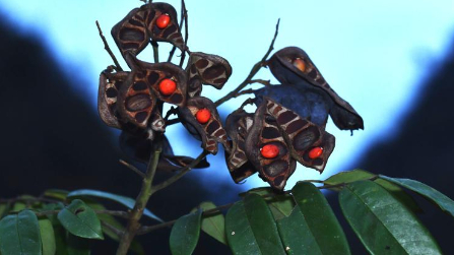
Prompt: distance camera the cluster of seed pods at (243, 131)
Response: 58.3 cm

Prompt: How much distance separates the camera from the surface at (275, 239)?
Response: 55.3 cm

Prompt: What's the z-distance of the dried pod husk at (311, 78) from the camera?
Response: 60.7 cm

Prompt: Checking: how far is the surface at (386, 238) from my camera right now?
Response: 53.9 cm

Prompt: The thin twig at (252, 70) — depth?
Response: 62.2 cm

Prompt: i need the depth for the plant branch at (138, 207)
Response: 62.3 cm

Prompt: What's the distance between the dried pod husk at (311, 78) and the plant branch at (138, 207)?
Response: 12.8 cm

